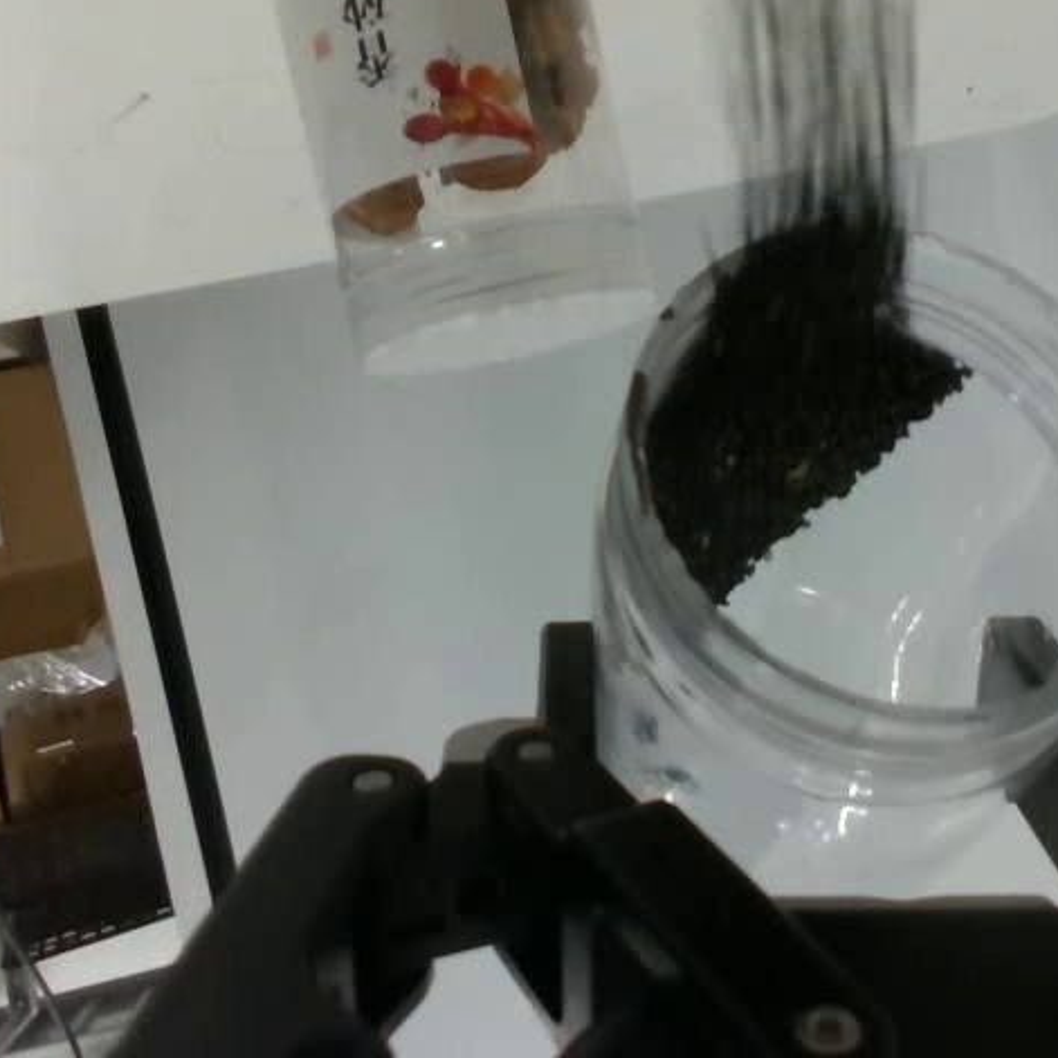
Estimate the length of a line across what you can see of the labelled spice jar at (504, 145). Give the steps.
Actual span ≈ 6.1 cm
Edge pixels: (321, 185), (615, 121)
Apparent span = √((615 - 321)² + (185 - 121)²) = 301 px
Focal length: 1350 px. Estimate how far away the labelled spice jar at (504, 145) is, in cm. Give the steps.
Depth = focal length · actual span / apparent span = 1350 · 6.1 / 301 = 27.4 cm
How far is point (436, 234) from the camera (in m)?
0.257
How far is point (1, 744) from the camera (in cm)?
171.3
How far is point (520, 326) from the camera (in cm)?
27.5
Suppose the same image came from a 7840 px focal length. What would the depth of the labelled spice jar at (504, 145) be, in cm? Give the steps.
Depth = focal length · actual span / apparent span = 7840 · 6.1 / 301 = 158.9 cm
